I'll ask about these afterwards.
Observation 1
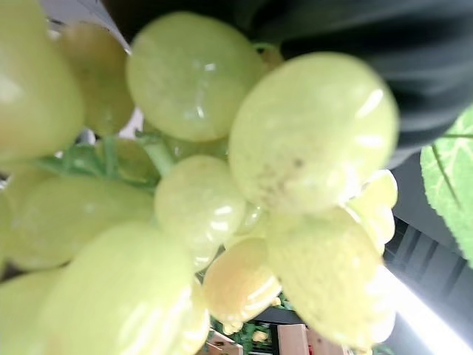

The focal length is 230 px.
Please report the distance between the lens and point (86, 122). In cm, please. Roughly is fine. 7
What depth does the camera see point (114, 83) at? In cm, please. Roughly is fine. 7
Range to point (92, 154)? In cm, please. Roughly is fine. 7
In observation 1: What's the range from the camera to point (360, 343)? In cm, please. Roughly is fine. 8
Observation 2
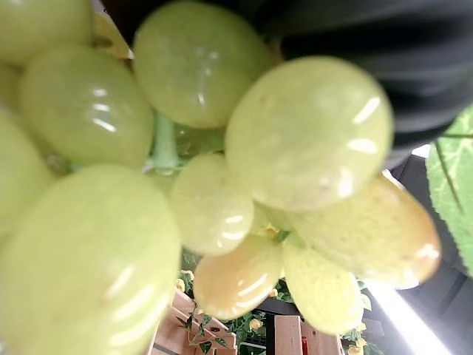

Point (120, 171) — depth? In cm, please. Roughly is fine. 6
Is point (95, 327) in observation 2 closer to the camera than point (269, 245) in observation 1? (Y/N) Y
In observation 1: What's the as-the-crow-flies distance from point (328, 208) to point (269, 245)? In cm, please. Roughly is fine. 3
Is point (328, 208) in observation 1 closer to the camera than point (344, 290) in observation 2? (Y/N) Y
